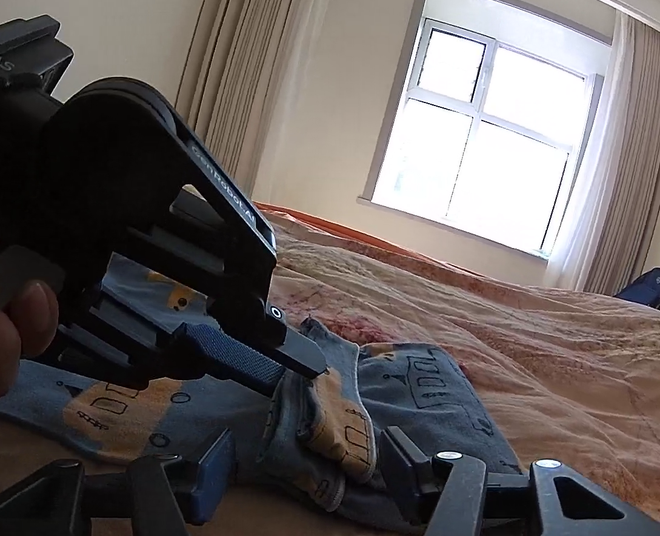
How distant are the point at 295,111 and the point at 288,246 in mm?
2385

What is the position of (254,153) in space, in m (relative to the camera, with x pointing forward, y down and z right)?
(2.721, -0.717, -0.458)

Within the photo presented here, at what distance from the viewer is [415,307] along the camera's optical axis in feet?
1.46

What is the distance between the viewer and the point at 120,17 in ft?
6.36

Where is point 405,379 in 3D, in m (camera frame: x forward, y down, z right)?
(0.241, 0.061, 0.042)

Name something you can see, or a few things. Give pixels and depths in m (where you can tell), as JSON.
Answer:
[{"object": "bunched pants", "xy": [339, 425]}, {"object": "dark blue backpack", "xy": [656, 288], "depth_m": 1.953}]

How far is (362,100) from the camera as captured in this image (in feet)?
8.98

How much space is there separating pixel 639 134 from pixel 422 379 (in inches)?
116.33

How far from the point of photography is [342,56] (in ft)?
8.89

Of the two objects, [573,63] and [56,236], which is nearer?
[56,236]

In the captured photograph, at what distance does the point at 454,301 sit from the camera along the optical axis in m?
0.52

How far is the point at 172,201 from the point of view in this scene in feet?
0.43

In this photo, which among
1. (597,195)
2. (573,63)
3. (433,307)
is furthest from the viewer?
(573,63)

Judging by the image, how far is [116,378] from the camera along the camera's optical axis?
0.17m

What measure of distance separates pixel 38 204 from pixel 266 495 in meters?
0.13

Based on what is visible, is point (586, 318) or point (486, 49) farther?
point (486, 49)

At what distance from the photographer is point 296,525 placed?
144 millimetres

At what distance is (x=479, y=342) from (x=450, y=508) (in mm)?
352
